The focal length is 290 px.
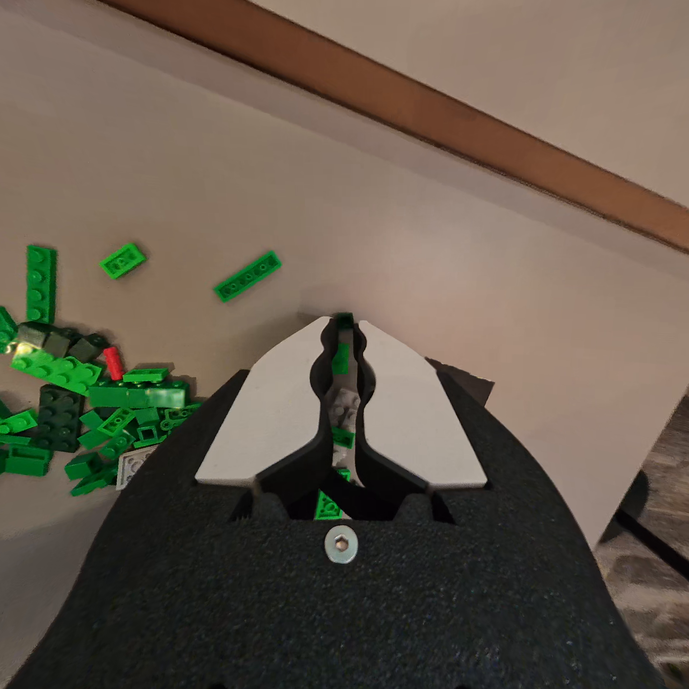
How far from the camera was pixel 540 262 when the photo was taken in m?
0.156

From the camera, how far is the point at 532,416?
18.2cm

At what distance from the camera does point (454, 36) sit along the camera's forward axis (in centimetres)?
9.7

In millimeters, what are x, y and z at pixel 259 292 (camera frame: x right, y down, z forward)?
(-41, -25, 139)

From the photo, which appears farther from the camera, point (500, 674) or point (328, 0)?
point (328, 0)

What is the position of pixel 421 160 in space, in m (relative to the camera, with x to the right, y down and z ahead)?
(0.036, -0.085, 0.134)

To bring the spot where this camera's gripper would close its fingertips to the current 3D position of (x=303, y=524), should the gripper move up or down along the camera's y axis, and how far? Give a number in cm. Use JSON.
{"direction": "down", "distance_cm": 4.2}

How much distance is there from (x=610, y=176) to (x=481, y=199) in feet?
0.160

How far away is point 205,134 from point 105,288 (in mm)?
79

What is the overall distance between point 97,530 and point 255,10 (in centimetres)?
24.0

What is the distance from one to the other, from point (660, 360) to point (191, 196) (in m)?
0.285

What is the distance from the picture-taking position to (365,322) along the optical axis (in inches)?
4.77

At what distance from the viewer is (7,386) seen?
0.434ft

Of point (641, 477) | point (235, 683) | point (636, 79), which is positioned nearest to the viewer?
point (235, 683)

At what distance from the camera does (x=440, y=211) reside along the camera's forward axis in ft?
0.464

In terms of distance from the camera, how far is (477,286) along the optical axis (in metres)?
0.154

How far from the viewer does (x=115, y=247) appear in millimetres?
125

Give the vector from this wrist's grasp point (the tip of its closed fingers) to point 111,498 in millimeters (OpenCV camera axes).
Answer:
(-124, 91, 10)

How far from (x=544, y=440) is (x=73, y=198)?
0.918 ft

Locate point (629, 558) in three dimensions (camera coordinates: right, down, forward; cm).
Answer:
(128.3, 96.5, 130.3)

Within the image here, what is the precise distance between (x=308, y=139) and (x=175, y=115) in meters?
0.053

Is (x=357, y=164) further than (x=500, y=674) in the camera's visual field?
Yes

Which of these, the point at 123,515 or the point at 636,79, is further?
the point at 636,79

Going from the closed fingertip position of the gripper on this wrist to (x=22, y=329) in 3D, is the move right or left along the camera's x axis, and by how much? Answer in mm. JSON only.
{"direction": "left", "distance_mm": 135}

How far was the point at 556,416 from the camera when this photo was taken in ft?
0.608

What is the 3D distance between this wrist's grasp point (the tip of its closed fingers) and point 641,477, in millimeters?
1541

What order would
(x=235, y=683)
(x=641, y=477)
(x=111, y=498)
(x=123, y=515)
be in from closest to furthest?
(x=235, y=683) → (x=123, y=515) → (x=111, y=498) → (x=641, y=477)
